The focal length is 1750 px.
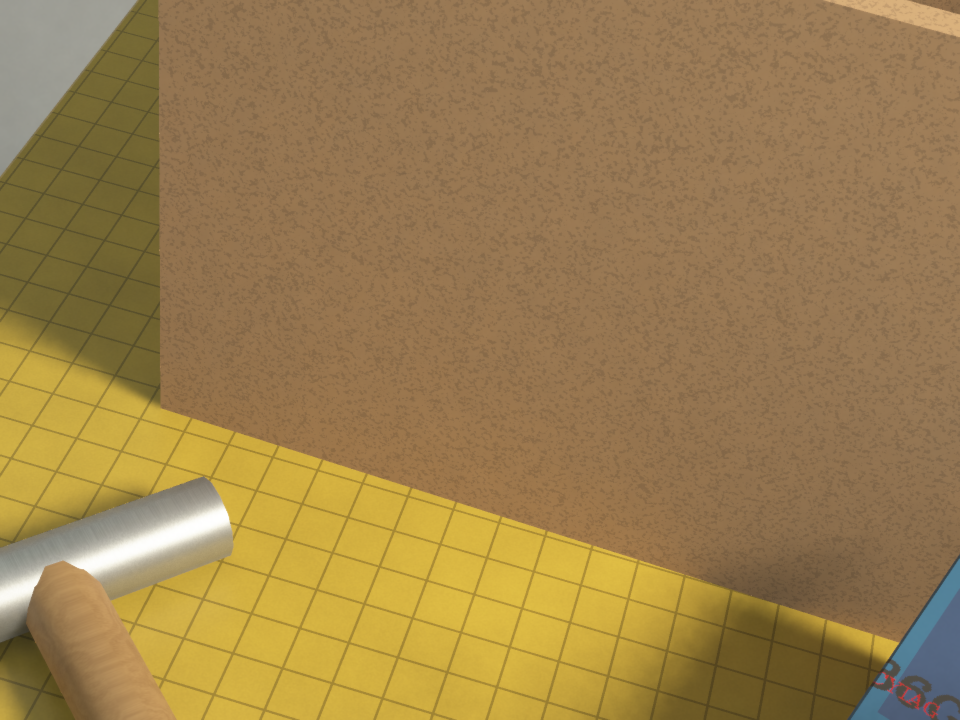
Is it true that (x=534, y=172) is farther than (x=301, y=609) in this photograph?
No

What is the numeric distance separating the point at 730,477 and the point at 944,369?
0.082 meters

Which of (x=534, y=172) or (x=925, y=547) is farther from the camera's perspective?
(x=925, y=547)

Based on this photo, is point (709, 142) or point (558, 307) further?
point (558, 307)

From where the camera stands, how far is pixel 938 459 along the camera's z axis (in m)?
0.514

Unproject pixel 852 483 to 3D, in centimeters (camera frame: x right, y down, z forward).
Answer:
(11.3, 3.7, 53.0)

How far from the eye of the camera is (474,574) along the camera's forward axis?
56.9 cm

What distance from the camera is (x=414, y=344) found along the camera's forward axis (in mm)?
547

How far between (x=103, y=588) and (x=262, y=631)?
5.1cm

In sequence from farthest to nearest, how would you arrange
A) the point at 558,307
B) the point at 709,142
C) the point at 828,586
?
the point at 828,586, the point at 558,307, the point at 709,142

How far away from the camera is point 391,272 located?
0.529 metres

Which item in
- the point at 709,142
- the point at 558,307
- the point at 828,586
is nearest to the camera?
the point at 709,142

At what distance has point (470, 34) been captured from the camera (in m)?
0.465

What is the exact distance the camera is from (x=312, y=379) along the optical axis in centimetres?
57.1

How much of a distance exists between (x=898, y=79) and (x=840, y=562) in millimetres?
179

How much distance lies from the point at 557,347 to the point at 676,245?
5.8 centimetres

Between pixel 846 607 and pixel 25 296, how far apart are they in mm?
308

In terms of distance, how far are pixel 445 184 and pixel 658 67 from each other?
0.077 metres

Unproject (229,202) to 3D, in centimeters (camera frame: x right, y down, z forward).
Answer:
(-7.6, -4.8, 53.0)

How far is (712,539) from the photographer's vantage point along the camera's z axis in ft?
1.852

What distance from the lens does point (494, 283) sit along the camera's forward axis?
0.520 meters

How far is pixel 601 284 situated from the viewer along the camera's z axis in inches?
20.00

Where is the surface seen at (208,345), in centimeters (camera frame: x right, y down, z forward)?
(-8.9, -0.5, 57.5)
